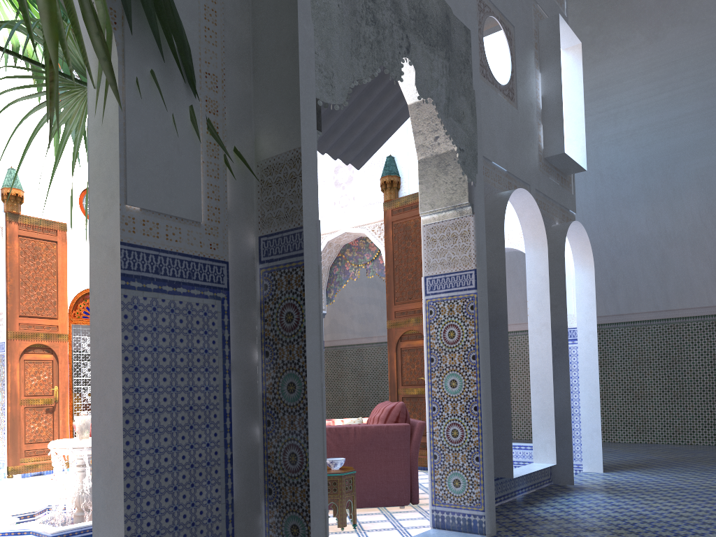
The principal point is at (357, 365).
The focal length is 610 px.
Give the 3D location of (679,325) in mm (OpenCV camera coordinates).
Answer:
(3361, -415, 6393)

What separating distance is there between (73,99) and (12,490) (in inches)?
154

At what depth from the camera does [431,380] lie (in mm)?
2917

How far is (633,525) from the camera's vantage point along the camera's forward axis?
289cm

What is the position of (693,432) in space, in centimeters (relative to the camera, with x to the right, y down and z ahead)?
(345, 69, 630)

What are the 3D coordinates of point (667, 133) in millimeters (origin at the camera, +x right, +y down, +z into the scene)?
(3276, -2450, 6486)

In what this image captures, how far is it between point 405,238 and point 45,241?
11.7ft

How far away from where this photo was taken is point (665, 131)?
6.50 meters

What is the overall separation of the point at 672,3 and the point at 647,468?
16.6 feet

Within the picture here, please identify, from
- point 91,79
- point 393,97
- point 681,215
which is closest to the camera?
point 91,79

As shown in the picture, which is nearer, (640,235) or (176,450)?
(176,450)

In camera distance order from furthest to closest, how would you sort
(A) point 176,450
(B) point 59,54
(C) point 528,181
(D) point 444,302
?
(C) point 528,181, (D) point 444,302, (B) point 59,54, (A) point 176,450

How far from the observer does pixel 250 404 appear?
2.05 m

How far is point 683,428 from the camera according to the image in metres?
6.36

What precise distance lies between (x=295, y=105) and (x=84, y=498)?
9.36 ft

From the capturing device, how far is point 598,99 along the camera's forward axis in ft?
22.7

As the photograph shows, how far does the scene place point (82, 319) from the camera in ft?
21.0

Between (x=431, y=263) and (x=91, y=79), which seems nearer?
(x=91, y=79)

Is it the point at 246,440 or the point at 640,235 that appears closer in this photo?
the point at 246,440

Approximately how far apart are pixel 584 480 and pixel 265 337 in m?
3.03

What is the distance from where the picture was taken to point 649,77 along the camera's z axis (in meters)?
6.60

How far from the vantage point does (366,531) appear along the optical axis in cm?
330

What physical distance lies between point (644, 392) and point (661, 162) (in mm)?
2458
